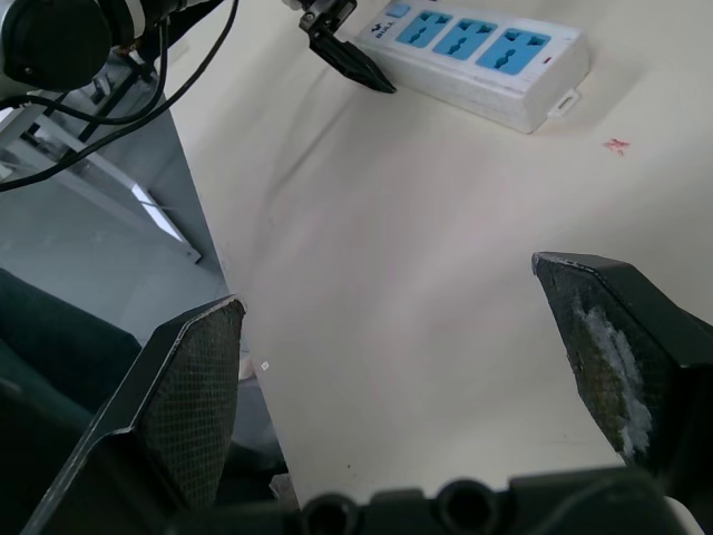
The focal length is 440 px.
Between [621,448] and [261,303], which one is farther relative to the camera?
[261,303]

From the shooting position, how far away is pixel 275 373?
26.2 centimetres

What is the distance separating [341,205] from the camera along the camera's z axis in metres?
0.307

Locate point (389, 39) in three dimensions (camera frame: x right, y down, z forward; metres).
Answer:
(0.028, -0.166, 0.320)

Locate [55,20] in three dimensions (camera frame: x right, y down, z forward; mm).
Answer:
(-170, -141, 250)

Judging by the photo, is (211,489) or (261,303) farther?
(261,303)

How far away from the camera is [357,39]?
13.70 inches

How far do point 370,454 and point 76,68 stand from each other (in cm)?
28.5

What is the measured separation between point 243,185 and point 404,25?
7.03 inches

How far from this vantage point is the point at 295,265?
300 millimetres

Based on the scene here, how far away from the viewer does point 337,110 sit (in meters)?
0.359

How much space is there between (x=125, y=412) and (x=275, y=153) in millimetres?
334

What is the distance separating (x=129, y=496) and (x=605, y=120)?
0.266 metres

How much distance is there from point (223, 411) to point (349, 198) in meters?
0.237

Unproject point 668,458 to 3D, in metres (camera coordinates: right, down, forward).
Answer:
(0.045, 0.027, 0.062)

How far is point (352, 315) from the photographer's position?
0.844 ft

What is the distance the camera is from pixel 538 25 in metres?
0.243

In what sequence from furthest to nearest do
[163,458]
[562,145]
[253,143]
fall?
[253,143] → [562,145] → [163,458]

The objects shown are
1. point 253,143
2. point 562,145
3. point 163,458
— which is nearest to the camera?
point 163,458

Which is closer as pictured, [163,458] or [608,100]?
[163,458]

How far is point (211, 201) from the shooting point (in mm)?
400

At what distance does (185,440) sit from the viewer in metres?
0.068
